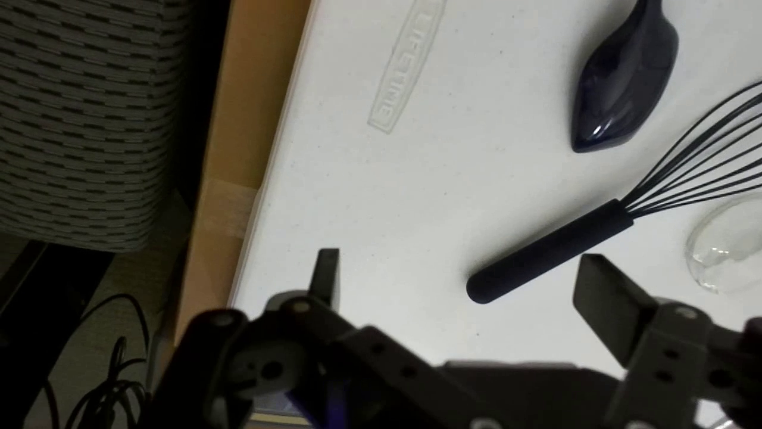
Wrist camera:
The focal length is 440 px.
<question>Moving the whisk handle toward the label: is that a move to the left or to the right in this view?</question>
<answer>left</answer>
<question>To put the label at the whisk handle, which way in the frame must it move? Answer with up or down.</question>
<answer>down</answer>
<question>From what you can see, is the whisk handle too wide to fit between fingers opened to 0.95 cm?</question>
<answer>yes</answer>
